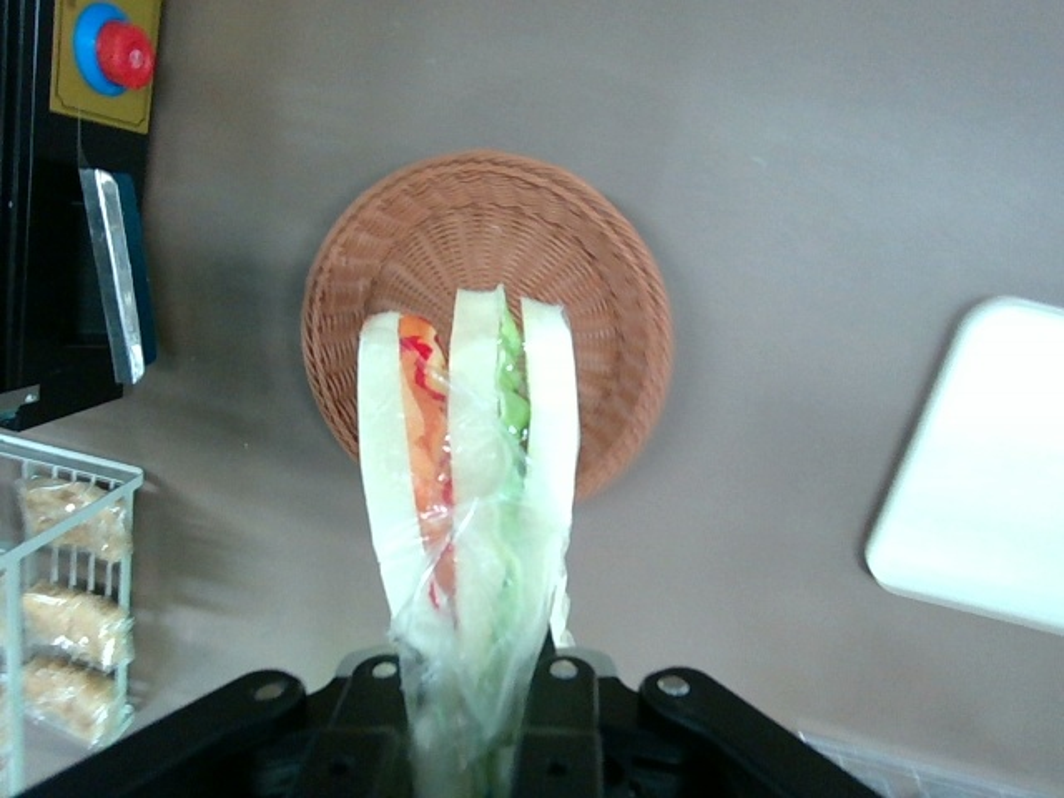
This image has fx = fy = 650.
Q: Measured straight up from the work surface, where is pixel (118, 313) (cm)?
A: Its height is 10.9 centimetres.
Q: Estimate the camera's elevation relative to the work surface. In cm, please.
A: It's 54.6 centimetres up.
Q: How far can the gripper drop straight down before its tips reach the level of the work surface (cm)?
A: I'd estimate 40.7 centimetres.
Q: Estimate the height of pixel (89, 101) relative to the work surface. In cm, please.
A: It's 8.3 centimetres up.
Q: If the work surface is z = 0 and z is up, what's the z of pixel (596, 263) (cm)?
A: Its height is 1.6 centimetres.
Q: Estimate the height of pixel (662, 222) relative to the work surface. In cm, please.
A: It's 0.0 centimetres up.
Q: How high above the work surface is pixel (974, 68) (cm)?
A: It's 0.0 centimetres up.
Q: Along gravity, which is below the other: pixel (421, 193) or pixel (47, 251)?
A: Pixel (421, 193) is lower.
